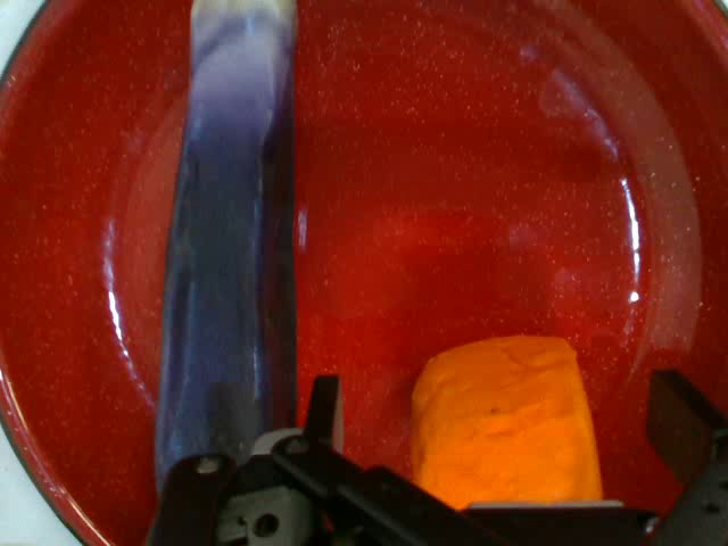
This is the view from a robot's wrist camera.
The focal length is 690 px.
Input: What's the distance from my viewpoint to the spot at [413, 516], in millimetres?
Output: I'd estimate 103 millimetres.
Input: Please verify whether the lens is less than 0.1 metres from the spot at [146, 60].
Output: No
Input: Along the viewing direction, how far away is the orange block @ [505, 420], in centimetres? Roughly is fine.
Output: It's 18 centimetres away.
